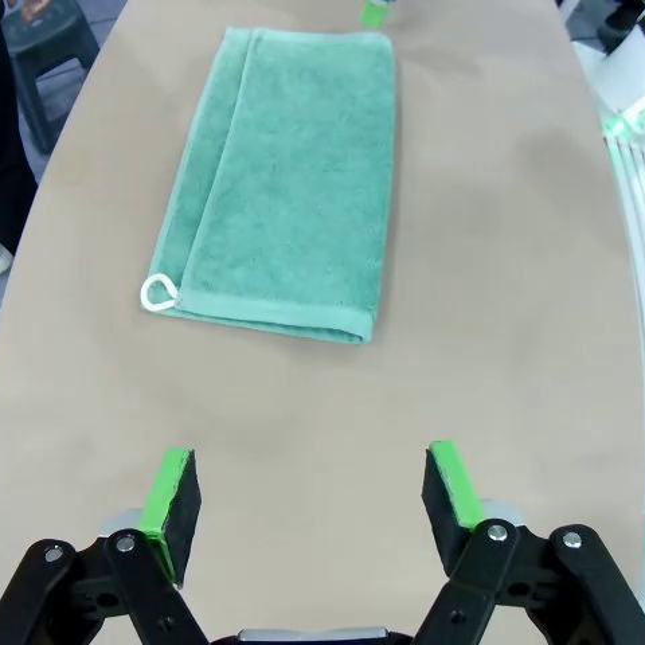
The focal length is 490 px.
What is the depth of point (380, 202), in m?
0.418
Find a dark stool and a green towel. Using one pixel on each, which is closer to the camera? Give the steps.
Dark stool: at (59, 36), depth ≈ 105.5 cm
Green towel: at (272, 245), depth ≈ 39.7 cm
Depths: 39.7 < 105.5
Closer to the camera: green towel
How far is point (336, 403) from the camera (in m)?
0.368
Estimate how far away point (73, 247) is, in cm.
38.3
